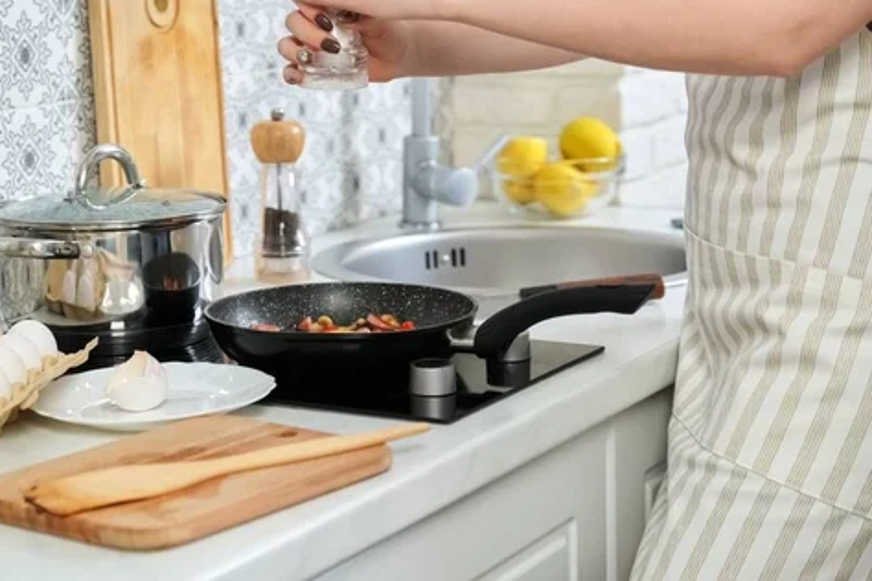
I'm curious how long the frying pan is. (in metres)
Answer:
~0.4 meters.
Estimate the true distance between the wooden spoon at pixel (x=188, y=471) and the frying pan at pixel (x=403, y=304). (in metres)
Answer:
~0.6 meters.
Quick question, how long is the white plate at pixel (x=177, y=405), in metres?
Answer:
~0.2 meters.
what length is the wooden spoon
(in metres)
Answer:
~0.3 meters.
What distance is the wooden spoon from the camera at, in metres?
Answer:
~2.0 meters.
